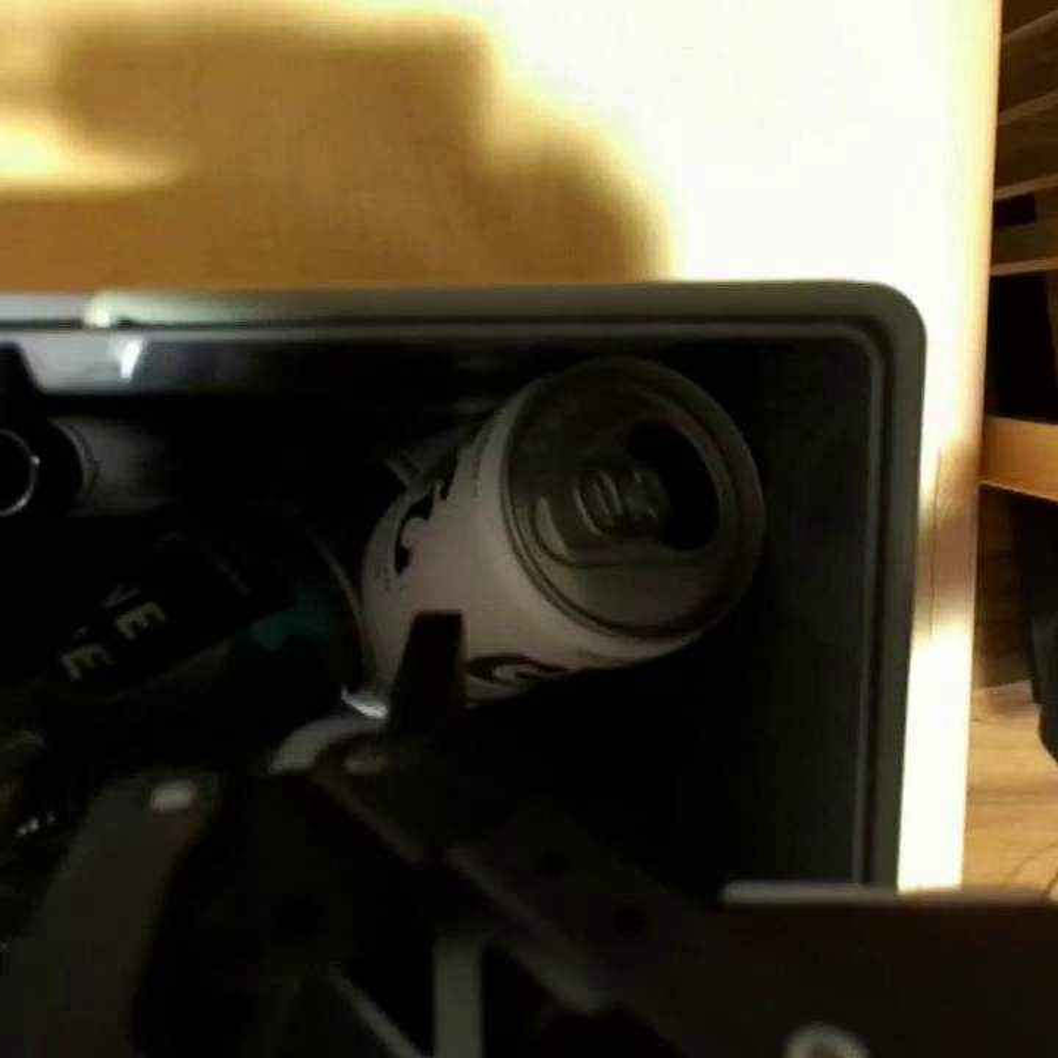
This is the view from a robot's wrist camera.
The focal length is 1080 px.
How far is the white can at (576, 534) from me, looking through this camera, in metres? around 0.191 metres
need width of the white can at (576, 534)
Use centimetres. around 5.1 centimetres
